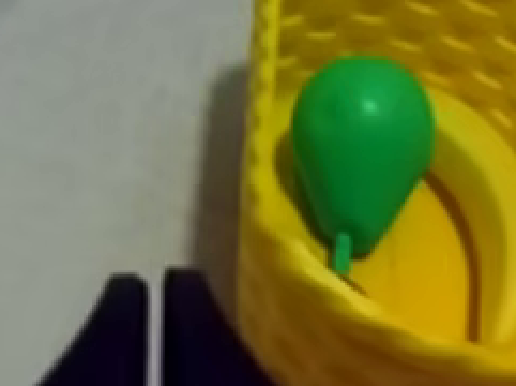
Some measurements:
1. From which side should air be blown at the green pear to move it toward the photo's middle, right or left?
Right.
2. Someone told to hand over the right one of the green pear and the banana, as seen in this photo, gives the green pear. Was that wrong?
Yes.
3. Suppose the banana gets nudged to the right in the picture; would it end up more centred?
No.
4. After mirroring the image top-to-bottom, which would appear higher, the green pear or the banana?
The banana.
